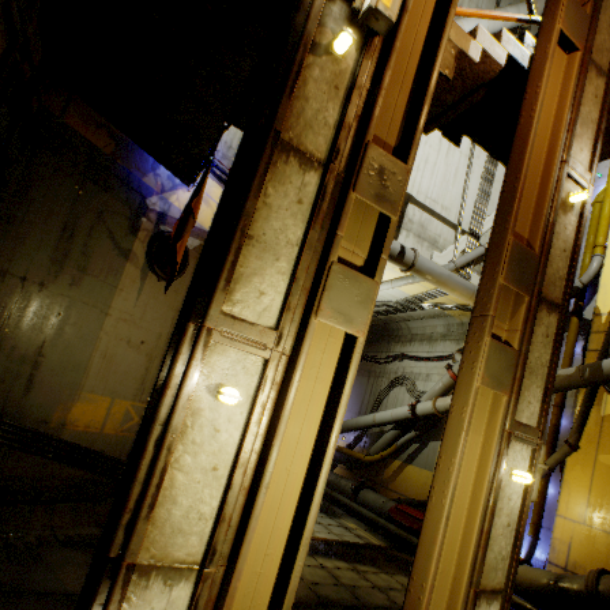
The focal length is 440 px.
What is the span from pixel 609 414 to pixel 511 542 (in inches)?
276

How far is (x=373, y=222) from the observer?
374cm

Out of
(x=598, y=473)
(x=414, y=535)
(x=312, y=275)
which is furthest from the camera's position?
(x=414, y=535)

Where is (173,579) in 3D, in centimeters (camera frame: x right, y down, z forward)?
(-84, 176, 271)

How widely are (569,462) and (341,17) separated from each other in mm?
10136

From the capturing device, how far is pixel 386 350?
18.0 metres

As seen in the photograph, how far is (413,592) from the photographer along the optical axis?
3.52 m

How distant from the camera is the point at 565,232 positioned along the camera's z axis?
15.4 ft

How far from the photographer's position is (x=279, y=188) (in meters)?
3.31

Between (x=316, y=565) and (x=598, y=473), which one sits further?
(x=598, y=473)

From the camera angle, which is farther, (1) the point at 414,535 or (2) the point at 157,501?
(1) the point at 414,535

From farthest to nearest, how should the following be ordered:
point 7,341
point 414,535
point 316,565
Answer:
point 414,535
point 316,565
point 7,341

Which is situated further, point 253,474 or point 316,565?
point 316,565

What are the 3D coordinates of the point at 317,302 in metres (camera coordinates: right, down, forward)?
(0.11, 0.00, 3.26)

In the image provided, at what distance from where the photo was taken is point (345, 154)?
11.8ft

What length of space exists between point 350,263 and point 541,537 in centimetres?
1013

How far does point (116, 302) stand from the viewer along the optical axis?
7.04 m

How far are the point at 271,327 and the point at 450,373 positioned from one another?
11.0 metres

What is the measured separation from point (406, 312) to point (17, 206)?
11944 millimetres

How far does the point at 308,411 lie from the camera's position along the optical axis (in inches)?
130

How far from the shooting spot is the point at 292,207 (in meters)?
3.34

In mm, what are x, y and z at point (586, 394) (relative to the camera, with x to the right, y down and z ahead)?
(6463, 2039, 9260)

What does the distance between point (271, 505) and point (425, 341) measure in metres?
13.7
